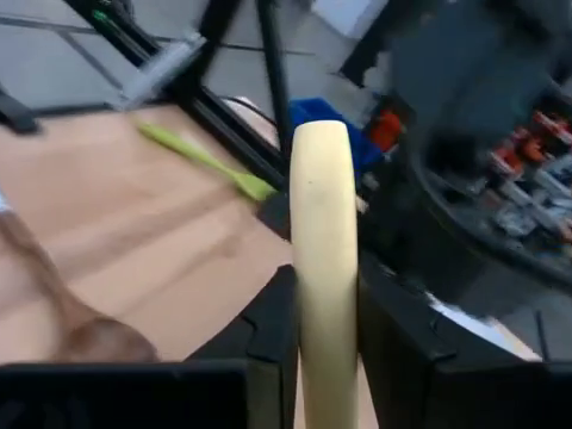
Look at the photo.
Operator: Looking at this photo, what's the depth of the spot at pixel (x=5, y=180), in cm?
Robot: about 33.3 cm
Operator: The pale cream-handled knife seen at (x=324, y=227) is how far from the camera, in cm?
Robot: about 9.1 cm
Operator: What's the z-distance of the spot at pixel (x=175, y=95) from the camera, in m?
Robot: about 0.571 m
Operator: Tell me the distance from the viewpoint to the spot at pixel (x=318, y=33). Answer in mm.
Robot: about 4996 mm
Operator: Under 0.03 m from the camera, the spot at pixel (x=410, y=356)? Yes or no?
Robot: no
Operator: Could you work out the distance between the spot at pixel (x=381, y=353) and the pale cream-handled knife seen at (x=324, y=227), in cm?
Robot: about 3.0 cm
